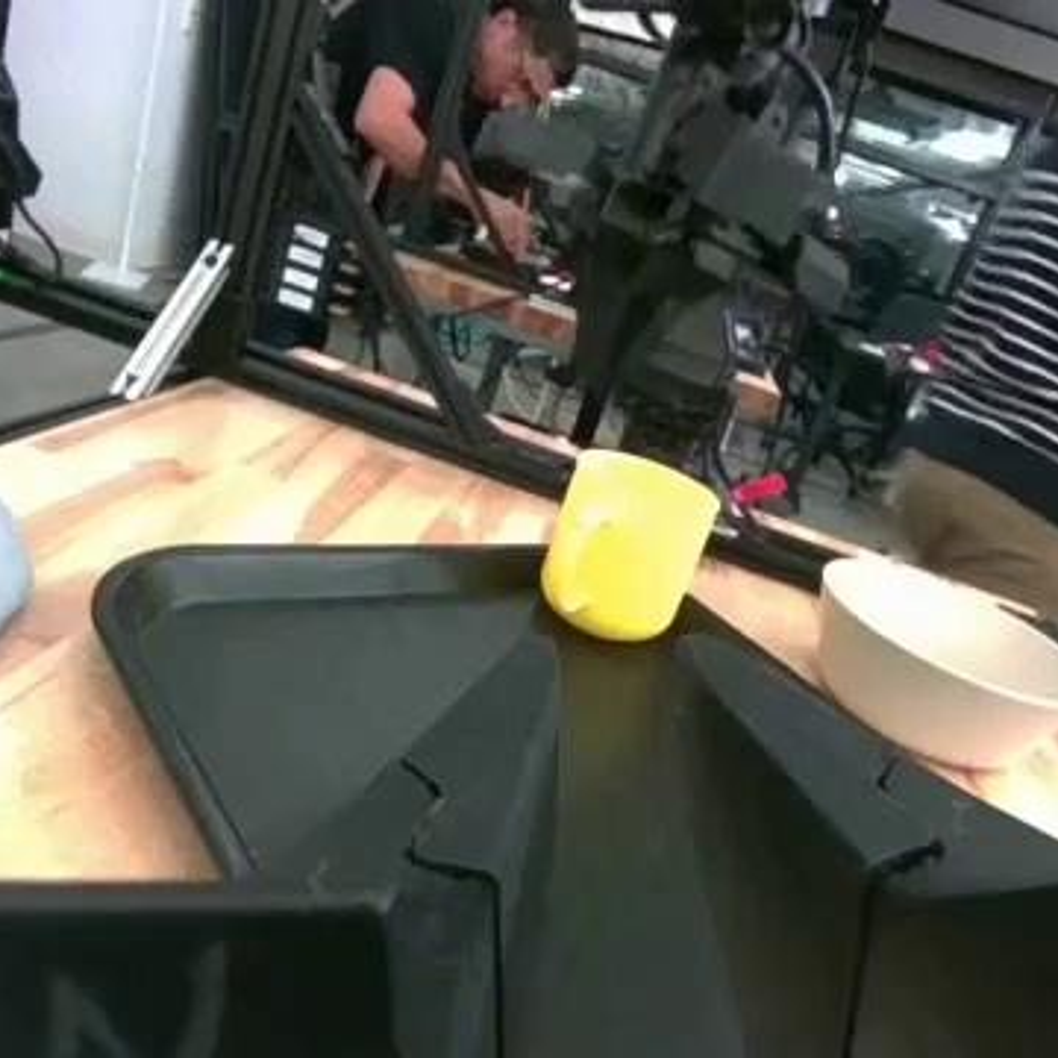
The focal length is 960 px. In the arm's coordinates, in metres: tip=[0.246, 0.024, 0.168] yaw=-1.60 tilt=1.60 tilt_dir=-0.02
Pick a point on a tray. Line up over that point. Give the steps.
Tray: at (739, 809)
Where the gripper would land: below the picture
Error right in the picture: about 0.005 m
Error up in the picture: about -0.027 m, after correcting for the viewing angle (in raw pixels, the point is above the landing spot)
Picture right, in the arm's axes = (cos(yaw), sin(yaw)) = (cos(-1.60), sin(-1.60)) = (-0.029, -1.000)
Picture up, in the arm's axes = (-sin(yaw), cos(yaw)) = (1.000, -0.029)
Move = error right * picture right + error up * picture up = 0.005 * (-0.029, -1.000) + (-0.027) * (1.000, -0.029) = (-0.027, -0.004) m
Goal = tip + move = (0.246, 0.024) + (-0.027, -0.004) = (0.219, 0.020) m
Length of the move = sqrt((-0.027)^2 + (-0.004)^2) = 0.027 m
Already lined up (within 0.02 m)? 0.027 >= 0.02, so no
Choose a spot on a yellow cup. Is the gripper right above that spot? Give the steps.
Yellow cup: at (642, 512)
Where the gripper would land: below the picture
Error right in the picture: about 0.068 m
Error up in the picture: about 0.394 m
Picture right, in the arm's axes = (cos(yaw), sin(yaw)) = (cos(-1.60), sin(-1.60)) = (-0.029, -1.000)
Picture up, in the arm's axes = (-sin(yaw), cos(yaw)) = (1.000, -0.029)
Move = error right * picture right + error up * picture up = 0.068 * (-0.029, -1.000) + 0.394 * (1.000, -0.029) = (0.392, -0.079) m
Goal = tip + move = (0.246, 0.024) + (0.392, -0.079) = (0.638, -0.055) m
Length of the move = sqrt(0.392^2 + (-0.079)^2) = 0.400 m
Lined up (within 0.02 m)? 0.400 >= 0.02, so no
